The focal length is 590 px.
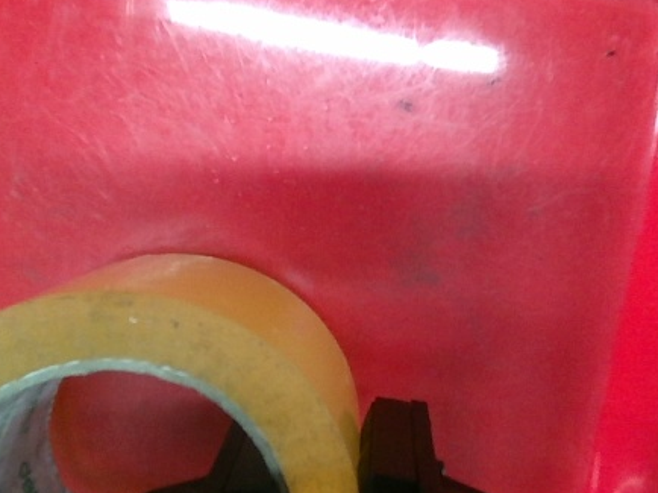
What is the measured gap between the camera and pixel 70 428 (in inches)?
7.48

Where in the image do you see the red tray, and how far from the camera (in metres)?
(516,184), 0.167 metres

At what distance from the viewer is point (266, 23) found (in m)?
0.161

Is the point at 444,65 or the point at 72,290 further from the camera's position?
the point at 444,65

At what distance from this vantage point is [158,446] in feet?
0.624

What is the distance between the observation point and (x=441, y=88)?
162 millimetres

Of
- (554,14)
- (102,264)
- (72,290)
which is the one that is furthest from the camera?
(102,264)

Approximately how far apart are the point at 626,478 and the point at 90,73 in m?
0.196

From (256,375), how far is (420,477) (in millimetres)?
40

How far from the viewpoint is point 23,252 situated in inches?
7.01

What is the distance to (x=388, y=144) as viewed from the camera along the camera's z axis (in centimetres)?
16.6

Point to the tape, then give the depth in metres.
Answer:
(182,337), 0.127 metres

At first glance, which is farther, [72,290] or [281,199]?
[281,199]

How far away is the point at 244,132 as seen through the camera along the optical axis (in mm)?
168

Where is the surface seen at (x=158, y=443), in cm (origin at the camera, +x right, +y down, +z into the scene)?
(-5.4, 6.3, 19.0)

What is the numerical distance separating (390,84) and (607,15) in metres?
0.062

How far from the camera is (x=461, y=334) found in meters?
0.177

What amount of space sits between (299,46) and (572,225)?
0.307 feet

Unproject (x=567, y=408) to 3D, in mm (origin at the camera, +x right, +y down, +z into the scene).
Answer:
(76, 51, 181)
